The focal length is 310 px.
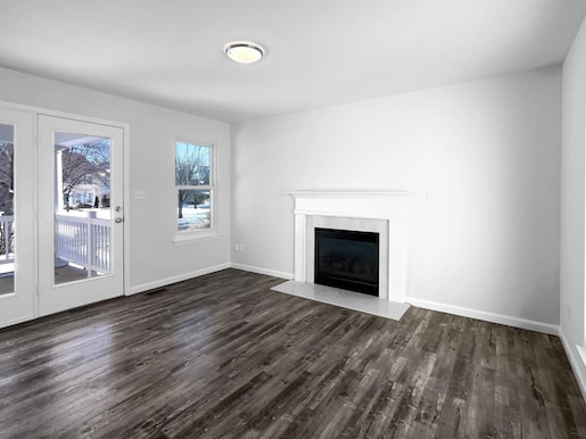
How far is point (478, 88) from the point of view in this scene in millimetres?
3071

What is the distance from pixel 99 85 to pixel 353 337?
147 inches

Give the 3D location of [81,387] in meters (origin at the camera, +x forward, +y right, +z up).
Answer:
(2.16, -1.42, -1.12)

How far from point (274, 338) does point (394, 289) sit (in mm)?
1648

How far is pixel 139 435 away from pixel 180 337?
3.80 feet

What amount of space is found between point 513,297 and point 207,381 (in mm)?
2890

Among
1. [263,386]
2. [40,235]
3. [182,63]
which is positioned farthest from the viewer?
[40,235]

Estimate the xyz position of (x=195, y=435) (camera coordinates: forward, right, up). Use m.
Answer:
(1.73, -0.53, -1.16)

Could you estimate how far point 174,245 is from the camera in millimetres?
4578

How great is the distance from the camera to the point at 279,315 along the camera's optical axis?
3.33 m

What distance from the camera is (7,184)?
3.06 m

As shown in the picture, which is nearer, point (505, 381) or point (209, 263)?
point (505, 381)

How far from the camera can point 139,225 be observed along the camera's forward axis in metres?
4.15

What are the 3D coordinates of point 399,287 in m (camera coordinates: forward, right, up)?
(3.67, 1.27, -0.80)

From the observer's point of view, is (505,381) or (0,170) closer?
(505,381)

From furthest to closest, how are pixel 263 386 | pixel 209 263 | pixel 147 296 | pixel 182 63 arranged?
pixel 209 263
pixel 147 296
pixel 182 63
pixel 263 386

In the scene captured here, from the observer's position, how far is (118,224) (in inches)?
155

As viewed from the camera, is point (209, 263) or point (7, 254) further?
point (209, 263)

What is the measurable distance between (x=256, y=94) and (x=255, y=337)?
269 centimetres

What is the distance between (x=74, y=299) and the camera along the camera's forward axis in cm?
359

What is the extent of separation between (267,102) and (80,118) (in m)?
2.16

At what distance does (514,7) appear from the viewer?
187cm

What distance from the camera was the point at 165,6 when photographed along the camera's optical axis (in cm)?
194
